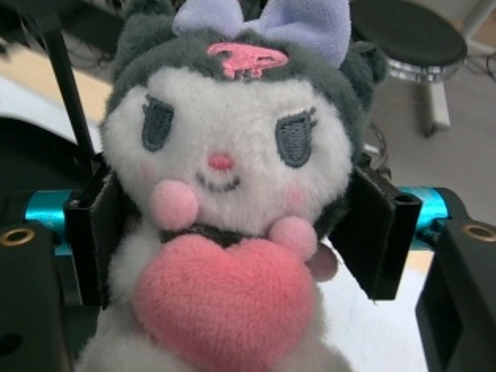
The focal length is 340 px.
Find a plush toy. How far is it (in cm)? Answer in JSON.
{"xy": [230, 128], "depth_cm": 8.0}
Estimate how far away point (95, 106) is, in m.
0.388
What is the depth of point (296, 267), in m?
0.072
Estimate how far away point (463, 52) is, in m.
0.792
